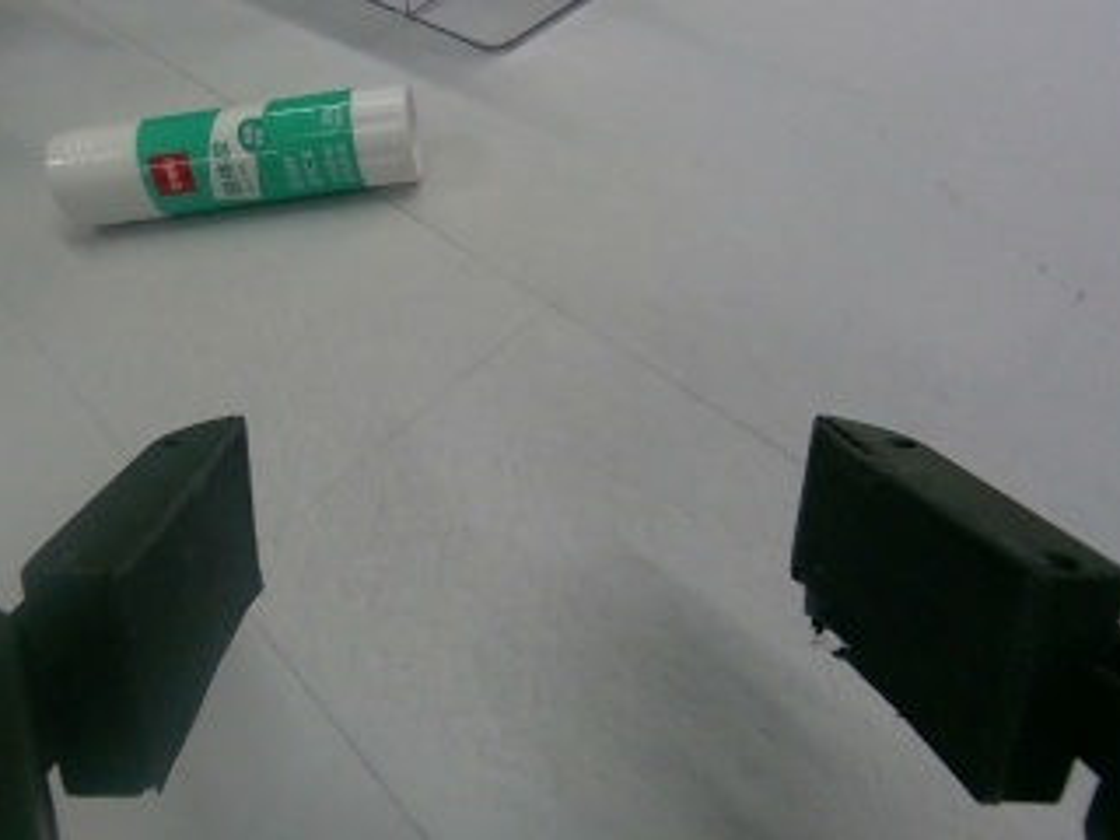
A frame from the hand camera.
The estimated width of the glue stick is 0.02 meters.
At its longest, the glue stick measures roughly 0.10 meters.
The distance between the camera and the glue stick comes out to 0.19 meters.
